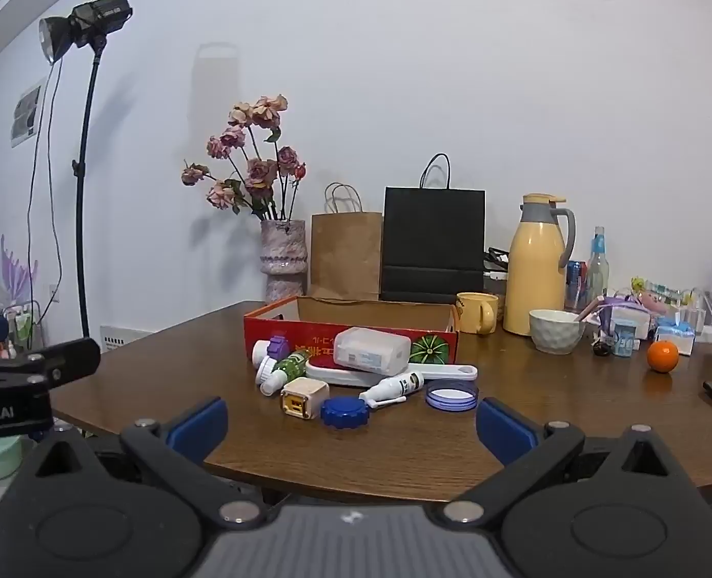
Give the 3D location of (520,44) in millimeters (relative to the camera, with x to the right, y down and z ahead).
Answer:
(484, -736, 886)

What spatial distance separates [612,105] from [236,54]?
121.5 cm

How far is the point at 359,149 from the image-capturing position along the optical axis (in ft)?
3.419

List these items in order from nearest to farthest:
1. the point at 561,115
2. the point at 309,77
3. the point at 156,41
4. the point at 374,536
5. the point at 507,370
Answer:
the point at 374,536 → the point at 507,370 → the point at 561,115 → the point at 309,77 → the point at 156,41

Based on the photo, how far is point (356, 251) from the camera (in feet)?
3.322

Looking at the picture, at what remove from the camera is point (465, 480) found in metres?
0.291

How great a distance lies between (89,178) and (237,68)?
80.7 cm

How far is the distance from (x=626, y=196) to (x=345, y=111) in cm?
85.8

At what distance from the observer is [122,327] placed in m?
1.336

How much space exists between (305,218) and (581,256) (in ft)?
2.634

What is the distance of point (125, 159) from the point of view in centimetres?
123.7

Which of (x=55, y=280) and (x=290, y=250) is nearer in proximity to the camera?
(x=290, y=250)

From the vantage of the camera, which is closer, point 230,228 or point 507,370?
point 507,370

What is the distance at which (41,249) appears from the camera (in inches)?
56.39

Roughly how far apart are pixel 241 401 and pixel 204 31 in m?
1.353

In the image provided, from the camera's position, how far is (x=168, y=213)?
1.216 m

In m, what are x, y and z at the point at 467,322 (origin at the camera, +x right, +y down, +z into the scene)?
(0.241, 0.072, 0.798)

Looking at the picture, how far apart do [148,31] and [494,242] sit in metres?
1.578

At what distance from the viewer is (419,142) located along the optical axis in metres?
1.002

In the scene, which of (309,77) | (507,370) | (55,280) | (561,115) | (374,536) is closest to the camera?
(374,536)

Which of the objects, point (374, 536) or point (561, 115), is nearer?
point (374, 536)

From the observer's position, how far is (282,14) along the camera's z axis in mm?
1031

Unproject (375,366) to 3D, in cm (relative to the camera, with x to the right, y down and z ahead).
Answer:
(2.4, 9.5, 46.1)
